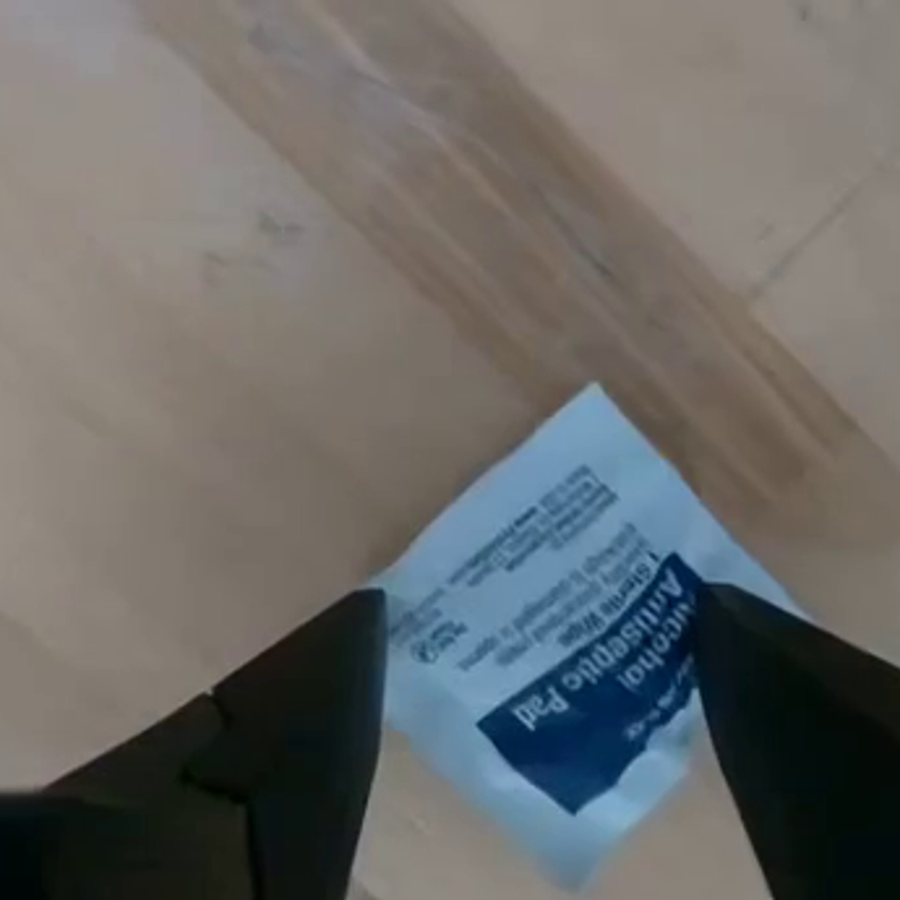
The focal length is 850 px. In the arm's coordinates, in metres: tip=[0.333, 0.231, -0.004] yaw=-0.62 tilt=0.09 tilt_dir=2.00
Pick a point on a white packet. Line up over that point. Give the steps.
White packet: at (575, 614)
Spot straight below the gripper: (535, 618)
Gap right in the picture ≈ 0.005 m
Gap up in the picture ≈ 0.006 m
Picture right, in the arm's axes = (cos(yaw), sin(yaw)) = (cos(-0.62), sin(-0.62)) = (0.814, -0.581)
Picture up, in the arm's axes = (-sin(yaw), cos(yaw)) = (0.581, 0.814)
Move = gap right × picture right + gap up × picture up = 0.005 × (0.814, -0.581) + 0.006 × (0.581, 0.814) = (0.008, 0.002) m
Goal = tip + move = (0.333, 0.231) + (0.008, 0.002) = (0.341, 0.233) m
Length of the move = √(0.008² + 0.002²) = 0.008 m
Lined up before the move (within 0.02 m)? 0.008 < 0.02, so yes
